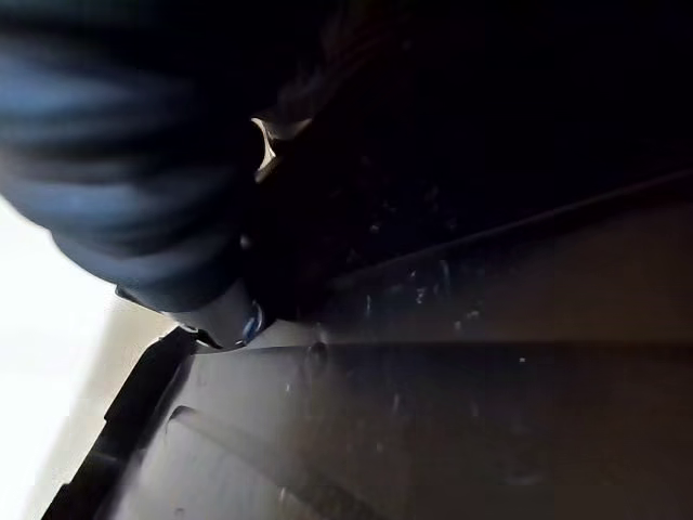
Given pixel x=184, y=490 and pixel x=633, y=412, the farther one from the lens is pixel x=184, y=490.
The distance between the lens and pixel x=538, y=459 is 5.8 cm.
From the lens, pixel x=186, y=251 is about 7.5 cm away.
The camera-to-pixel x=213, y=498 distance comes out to 9.9 cm.
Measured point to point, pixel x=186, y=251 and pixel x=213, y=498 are 7.3 cm apart.
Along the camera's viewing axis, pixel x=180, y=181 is 6.4 cm out.
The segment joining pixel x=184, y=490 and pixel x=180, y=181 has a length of 10.1 cm.
